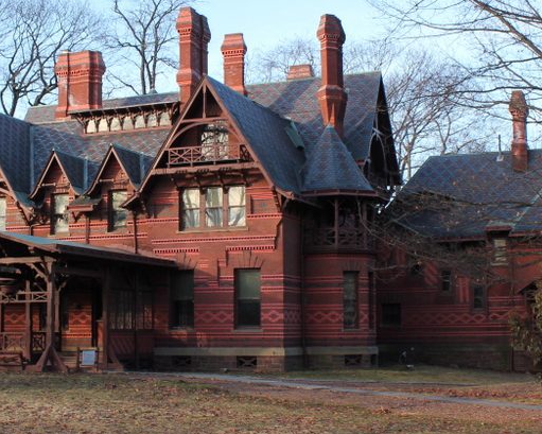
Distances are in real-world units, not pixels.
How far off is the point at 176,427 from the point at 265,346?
1671 centimetres

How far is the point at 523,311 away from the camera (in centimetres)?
3738

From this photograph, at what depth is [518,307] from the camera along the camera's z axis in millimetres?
37778

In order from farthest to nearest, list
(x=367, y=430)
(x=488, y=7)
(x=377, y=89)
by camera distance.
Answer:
(x=377, y=89)
(x=367, y=430)
(x=488, y=7)

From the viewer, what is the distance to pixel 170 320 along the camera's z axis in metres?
34.6

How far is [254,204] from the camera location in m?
34.0

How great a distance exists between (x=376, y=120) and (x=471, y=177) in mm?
21976

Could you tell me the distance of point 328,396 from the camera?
946 inches

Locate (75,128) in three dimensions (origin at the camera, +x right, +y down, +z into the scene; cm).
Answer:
(-798, -360, 4079)

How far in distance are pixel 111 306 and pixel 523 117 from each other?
20962 millimetres

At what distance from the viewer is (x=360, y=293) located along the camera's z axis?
34828 mm

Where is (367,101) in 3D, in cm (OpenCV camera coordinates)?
(377, -454, 3989)

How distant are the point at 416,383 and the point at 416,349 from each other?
1041 cm

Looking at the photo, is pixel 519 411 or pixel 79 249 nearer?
pixel 519 411

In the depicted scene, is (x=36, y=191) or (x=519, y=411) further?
(x=36, y=191)

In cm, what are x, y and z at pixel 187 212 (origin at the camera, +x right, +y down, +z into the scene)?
(-292, -15, 3501)

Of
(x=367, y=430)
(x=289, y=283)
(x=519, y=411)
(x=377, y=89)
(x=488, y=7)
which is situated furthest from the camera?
(x=377, y=89)

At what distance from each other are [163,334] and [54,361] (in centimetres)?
689

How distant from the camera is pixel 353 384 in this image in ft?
91.8

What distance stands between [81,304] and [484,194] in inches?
557

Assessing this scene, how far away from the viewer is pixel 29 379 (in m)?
24.6

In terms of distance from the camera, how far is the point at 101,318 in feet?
107

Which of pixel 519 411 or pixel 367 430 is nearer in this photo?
pixel 367 430
